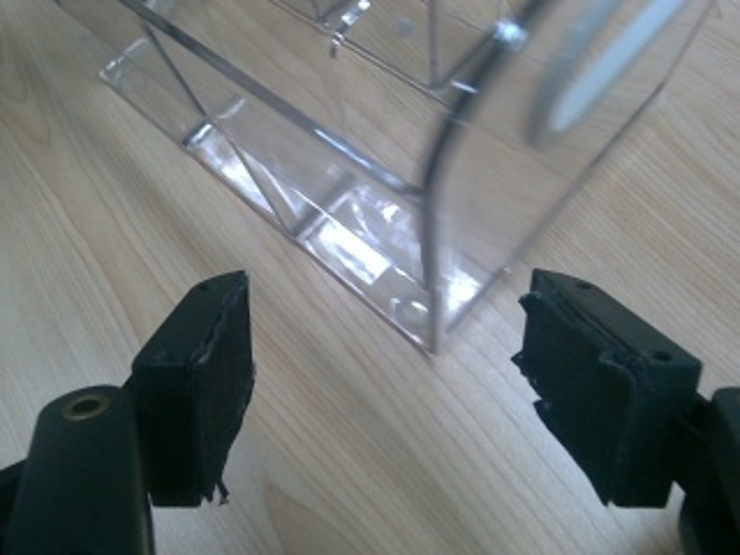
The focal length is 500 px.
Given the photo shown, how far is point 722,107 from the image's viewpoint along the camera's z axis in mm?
219

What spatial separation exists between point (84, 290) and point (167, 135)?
0.087 m

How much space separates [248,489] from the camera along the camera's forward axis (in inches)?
7.26

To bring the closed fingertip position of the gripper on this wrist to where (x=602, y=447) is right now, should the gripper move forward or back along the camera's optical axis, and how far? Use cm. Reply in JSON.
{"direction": "back", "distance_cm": 3.5}

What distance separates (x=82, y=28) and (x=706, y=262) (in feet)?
1.126

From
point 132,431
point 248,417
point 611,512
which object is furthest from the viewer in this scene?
point 248,417

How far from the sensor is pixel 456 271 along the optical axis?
0.206 m

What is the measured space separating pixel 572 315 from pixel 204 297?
0.063 m

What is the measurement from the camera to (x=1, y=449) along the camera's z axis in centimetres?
20.1

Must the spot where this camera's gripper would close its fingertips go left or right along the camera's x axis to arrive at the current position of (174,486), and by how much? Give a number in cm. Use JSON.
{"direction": "left", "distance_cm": 3.1}

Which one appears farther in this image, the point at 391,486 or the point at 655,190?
the point at 655,190

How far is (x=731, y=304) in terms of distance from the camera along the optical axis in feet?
0.622

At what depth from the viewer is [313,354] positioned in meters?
0.200

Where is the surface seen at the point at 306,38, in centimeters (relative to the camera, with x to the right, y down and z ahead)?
(-3.4, -12.6, 26.2)

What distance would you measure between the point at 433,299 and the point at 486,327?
23mm

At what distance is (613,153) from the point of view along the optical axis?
0.217 m

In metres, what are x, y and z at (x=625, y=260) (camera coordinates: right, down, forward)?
(0.099, -0.007, 0.200)

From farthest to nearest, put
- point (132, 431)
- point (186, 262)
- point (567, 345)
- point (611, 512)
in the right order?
point (186, 262) → point (611, 512) → point (567, 345) → point (132, 431)

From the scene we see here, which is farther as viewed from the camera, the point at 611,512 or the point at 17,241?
the point at 17,241

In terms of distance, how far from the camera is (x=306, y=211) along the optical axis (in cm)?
22.4

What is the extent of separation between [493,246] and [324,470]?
0.361 feet

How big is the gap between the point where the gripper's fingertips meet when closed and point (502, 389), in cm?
9.4

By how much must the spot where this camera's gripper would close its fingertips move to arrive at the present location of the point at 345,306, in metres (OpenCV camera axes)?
(-0.013, 0.005, 0.094)

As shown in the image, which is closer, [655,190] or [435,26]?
[655,190]

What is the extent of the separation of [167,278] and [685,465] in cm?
20.2

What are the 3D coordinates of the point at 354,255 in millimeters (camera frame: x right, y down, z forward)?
(-7, -9, 214)

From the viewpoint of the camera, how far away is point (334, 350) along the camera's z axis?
20.0 centimetres
